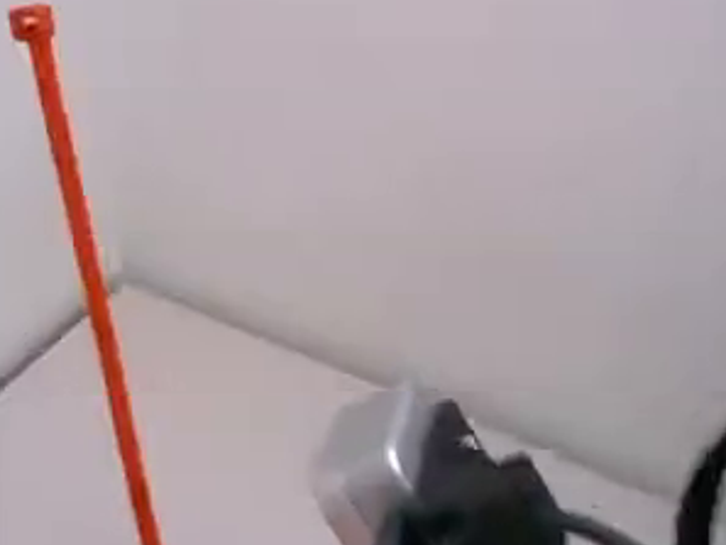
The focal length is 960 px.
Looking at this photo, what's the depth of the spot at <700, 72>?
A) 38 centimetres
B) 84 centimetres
B) 84 centimetres
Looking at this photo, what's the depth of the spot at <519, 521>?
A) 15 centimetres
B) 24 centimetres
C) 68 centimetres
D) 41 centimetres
B) 24 centimetres
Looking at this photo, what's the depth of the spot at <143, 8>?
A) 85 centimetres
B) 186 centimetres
A) 85 centimetres
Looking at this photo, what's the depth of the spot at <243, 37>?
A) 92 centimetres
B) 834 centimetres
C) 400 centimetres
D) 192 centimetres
A) 92 centimetres
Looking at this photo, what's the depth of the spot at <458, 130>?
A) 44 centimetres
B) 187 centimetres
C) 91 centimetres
C) 91 centimetres
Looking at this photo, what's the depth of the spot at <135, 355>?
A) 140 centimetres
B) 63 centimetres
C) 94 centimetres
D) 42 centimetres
C) 94 centimetres
